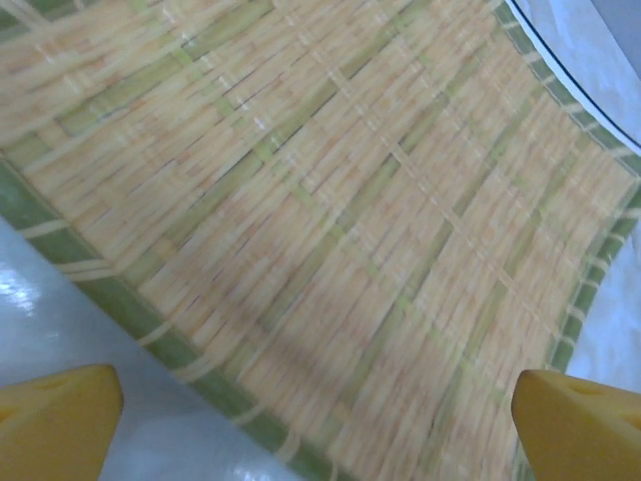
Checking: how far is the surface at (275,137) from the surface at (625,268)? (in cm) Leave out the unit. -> 23.7
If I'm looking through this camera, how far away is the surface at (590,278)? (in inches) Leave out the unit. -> 7.0
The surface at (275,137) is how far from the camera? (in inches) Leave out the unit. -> 4.8
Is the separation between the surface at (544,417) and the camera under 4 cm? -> no
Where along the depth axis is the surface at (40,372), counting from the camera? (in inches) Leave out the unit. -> 4.1
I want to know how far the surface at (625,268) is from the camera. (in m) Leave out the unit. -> 0.237
